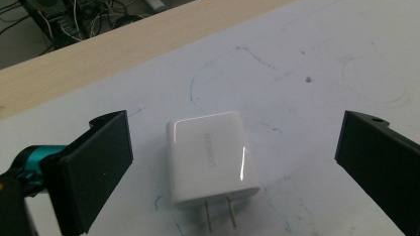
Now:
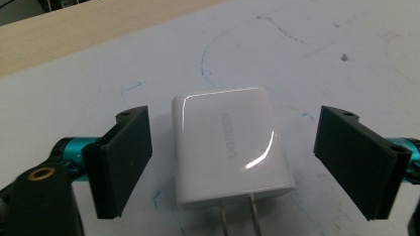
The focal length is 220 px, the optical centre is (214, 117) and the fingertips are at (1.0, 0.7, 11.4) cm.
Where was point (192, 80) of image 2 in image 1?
[182, 104]
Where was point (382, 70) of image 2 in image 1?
[338, 88]
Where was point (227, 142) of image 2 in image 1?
[208, 155]
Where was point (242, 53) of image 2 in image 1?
[224, 80]
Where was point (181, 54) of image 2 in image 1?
[173, 83]
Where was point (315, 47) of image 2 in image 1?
[284, 72]
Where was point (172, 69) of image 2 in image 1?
[166, 96]
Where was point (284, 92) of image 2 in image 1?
[258, 111]
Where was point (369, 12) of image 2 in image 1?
[329, 39]
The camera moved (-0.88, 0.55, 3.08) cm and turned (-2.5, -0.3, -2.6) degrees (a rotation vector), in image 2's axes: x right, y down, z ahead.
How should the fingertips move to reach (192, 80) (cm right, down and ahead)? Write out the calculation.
Match in image 1: (182, 104)
Lens distortion: small
Without the rotation = (182, 104) rotated by (2.5, 0.3, 2.6) degrees = (184, 93)
Disparity in y = 93 - 80 = 13 px
Pixels from centre = 93 - 117 = -24 px
Depth = (focal length * move down - pixels from centre * move ahead) / disparity = (220 * 0.55 - (-24) * 3.08) / 13 = (121 - (-73.92)) / 13 = 194.92 / 13 = 15.0 cm
Right of the camera = (x - centre x) * depth / focal length = (192 - 214) * 15.0 / 220 = -1.5 cm
Down from the camera = (y - centre y) * depth / focal length = (80 - 117) * 15.0 / 220 = -2.5 cm
From the fingertips = (right, down, depth) - fingertips = (-1.5, -2.5, 15.0) - (1.0, 0.7, 11.4) = (-2.5, -3.2, 3.6) cm
Between the fingers? no
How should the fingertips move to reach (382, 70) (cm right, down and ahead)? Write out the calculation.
Match in image 1: (338, 88)
Lens distortion: small
Without the rotation = (338, 88) rotated by (2.5, 0.3, 2.6) degrees = (342, 84)
Disparity in x = 342 - 382 = -40 px
Pixels from centre = 342 - 214 = 128 px
Depth = (focal length * move right - pixels from centre * move ahead) / disparity = (220 * (-0.88) - 128 * 3.08) / (-40) = (-193.6 - 394.24) / (-40) = -587.84 / (-40) = 14.7 cm
Right of the camera ~ 11.4 cm
Down from the camera ~ -3.2 cm
From the fingertips = (right, down, depth) - fingertips = (11.4, -3.2, 14.7) - (1.0, 0.7, 11.4) = (10.4, -3.9, 3.3) cm
Between the fingers? no
